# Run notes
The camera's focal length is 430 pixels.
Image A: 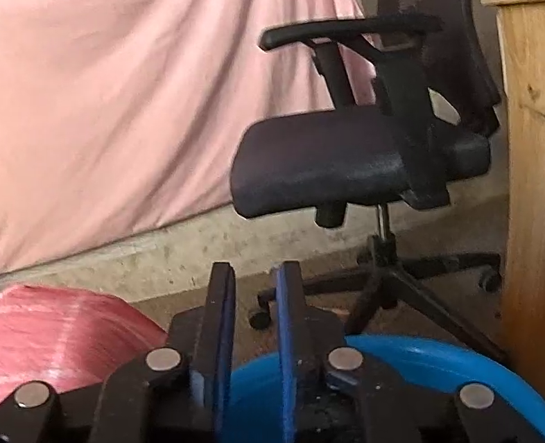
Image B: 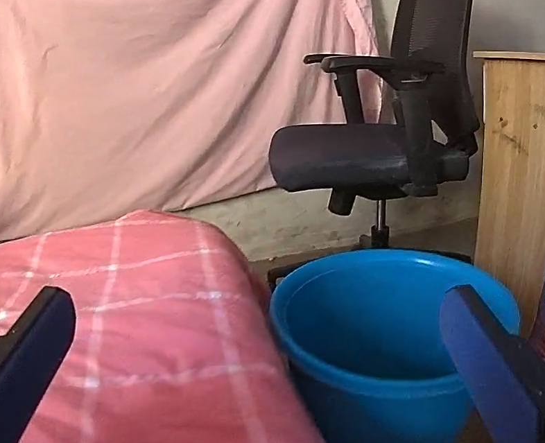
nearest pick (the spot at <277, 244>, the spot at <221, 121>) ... The spot at <221, 121>
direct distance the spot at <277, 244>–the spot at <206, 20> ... 83 cm
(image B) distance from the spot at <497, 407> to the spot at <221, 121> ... 131 cm
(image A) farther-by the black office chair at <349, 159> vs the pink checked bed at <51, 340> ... 31 cm
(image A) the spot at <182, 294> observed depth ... 133 cm
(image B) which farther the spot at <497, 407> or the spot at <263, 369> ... The spot at <263, 369>
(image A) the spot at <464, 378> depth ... 29 cm
